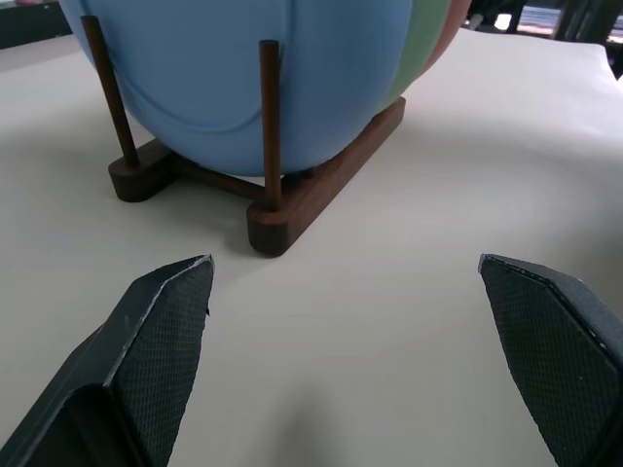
Measured from the camera, the surface at column 319, row 217 is 22 cm away.
Relative to the camera, the rack at column 311, row 190 sits at a depth of 21 cm.
For the surface at column 176, row 362 versus the surface at column 308, row 276, the deeper object is the surface at column 308, row 276.
The 3D distance between the surface at column 252, row 197 and the surface at column 308, row 276 comes to 6 cm.
Along the camera's viewing axis, the surface at column 252, row 197 is 22 cm out.
Of the surface at column 574, row 335 and the surface at column 100, row 191, the one sitting further away is the surface at column 100, row 191.
